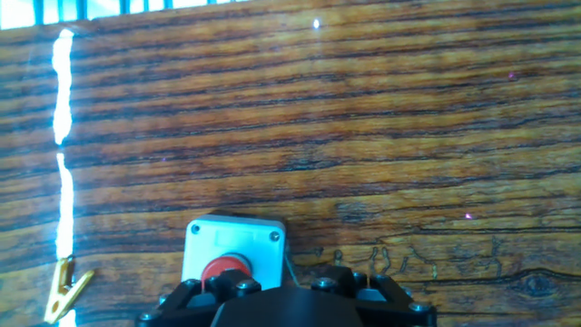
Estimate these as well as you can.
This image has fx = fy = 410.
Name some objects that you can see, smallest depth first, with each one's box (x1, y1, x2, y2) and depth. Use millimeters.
- white box with red button: [182, 213, 286, 290], 296 mm
- gold metal clip: [44, 257, 94, 324], 357 mm

